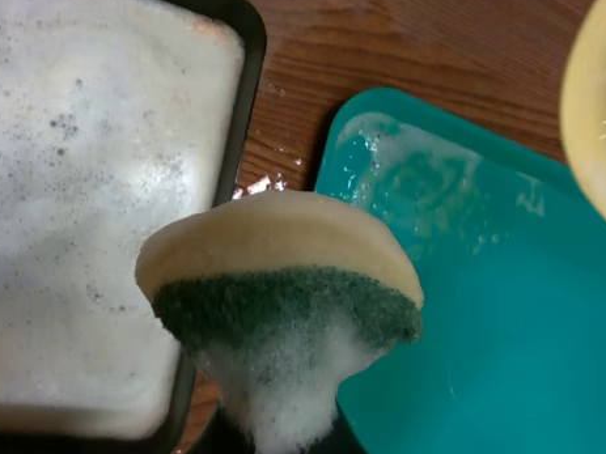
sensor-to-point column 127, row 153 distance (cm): 24.0
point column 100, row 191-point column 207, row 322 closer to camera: point column 207, row 322
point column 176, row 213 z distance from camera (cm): 25.0
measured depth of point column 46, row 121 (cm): 22.4
